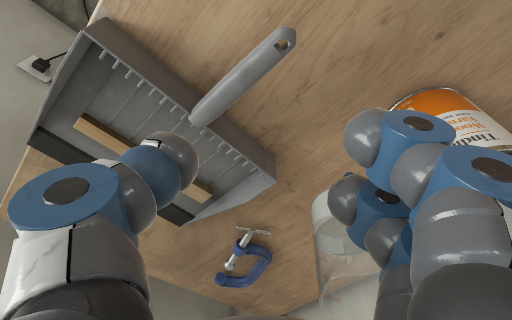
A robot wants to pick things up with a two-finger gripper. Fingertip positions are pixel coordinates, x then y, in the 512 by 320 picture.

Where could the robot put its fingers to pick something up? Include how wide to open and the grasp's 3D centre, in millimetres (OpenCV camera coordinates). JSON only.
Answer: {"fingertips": [[226, 252], [273, 260]], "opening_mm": 90, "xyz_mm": [-10, 179, 521]}

